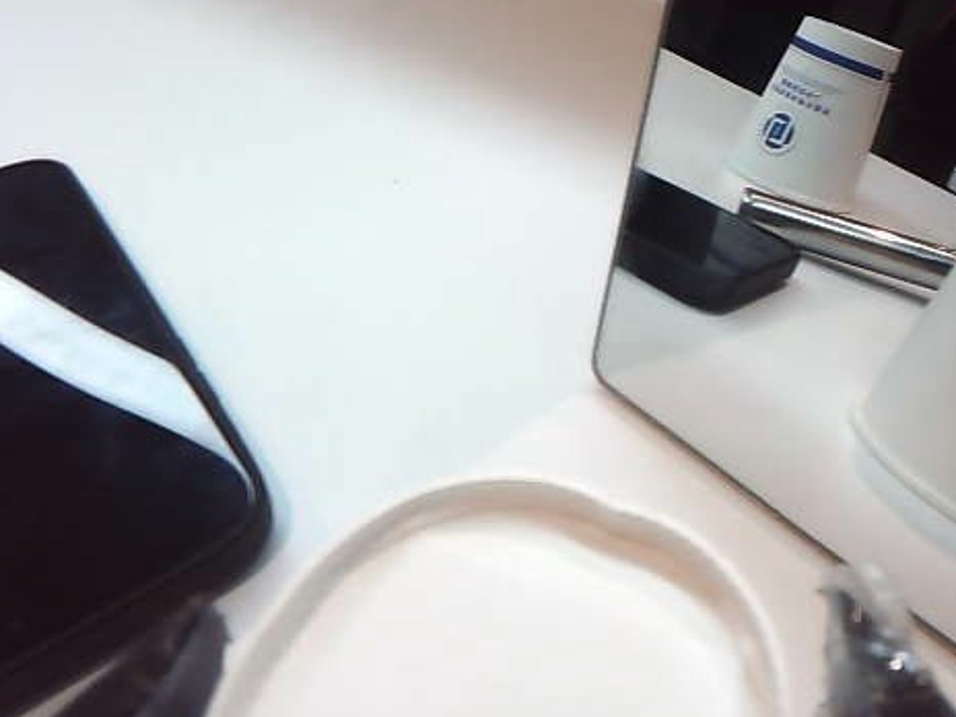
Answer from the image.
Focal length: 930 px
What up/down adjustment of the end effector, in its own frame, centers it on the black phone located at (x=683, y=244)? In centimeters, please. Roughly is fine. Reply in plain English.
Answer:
For the arm to point straight at the black phone located at (x=683, y=244), its up/down shift in the end effector's frame is 3 centimetres down.
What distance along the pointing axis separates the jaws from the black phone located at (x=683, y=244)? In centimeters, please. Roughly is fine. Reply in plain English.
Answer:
Along the tool axis, the black phone located at (x=683, y=244) sits beyond the tool tip by 12 centimetres.
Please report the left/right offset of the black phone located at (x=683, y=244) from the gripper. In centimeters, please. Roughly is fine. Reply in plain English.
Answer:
Measured sideways from the fingers, the position of the black phone located at (x=683, y=244) is 2 centimetres right.
